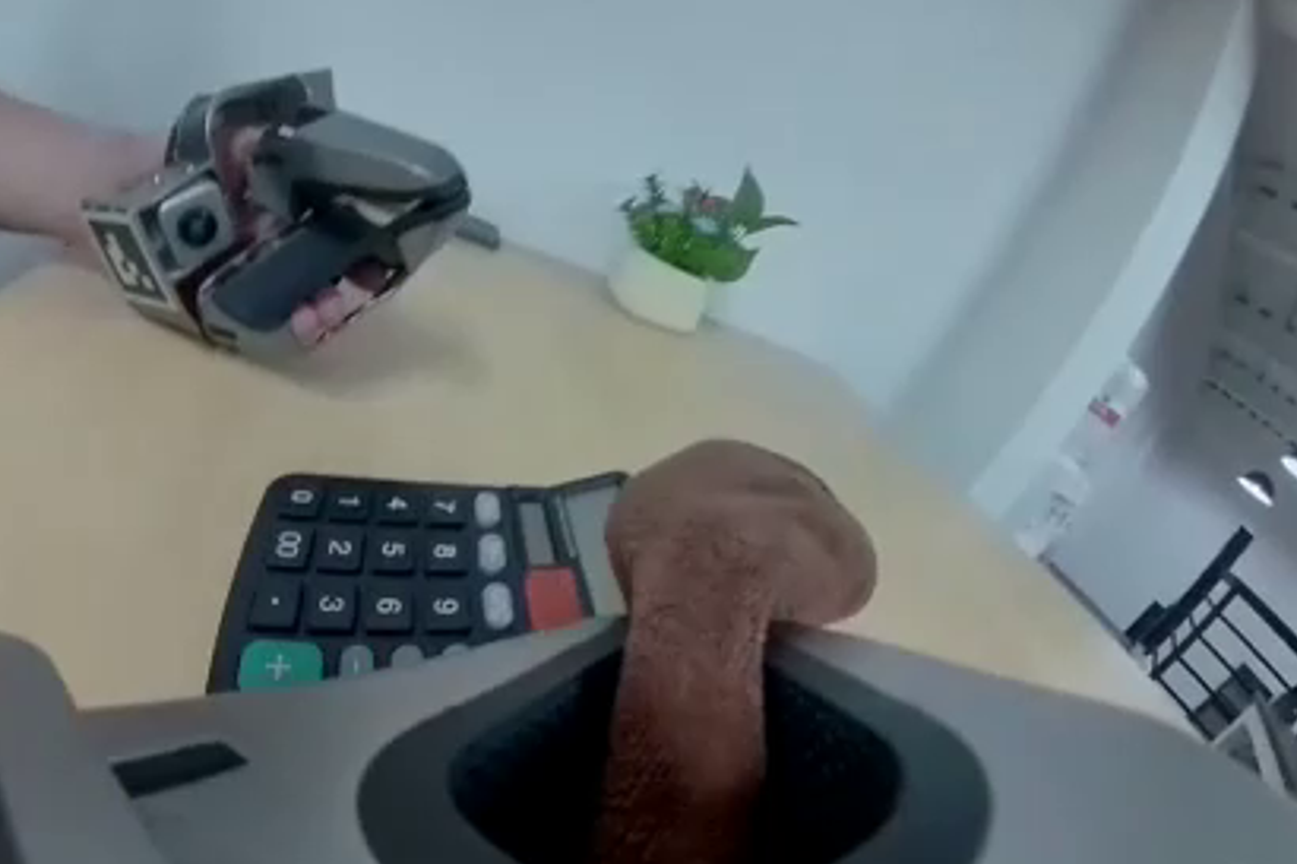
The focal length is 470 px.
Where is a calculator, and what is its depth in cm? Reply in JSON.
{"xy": [362, 577], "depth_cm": 12.7}
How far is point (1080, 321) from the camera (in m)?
1.003
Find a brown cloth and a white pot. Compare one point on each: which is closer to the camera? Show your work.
Brown cloth: at (707, 558), depth ≈ 9.6 cm
White pot: at (650, 289), depth ≈ 58.2 cm
Depths: 9.6 < 58.2
Closer to the camera: brown cloth
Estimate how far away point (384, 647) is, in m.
0.114
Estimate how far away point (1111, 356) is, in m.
1.204
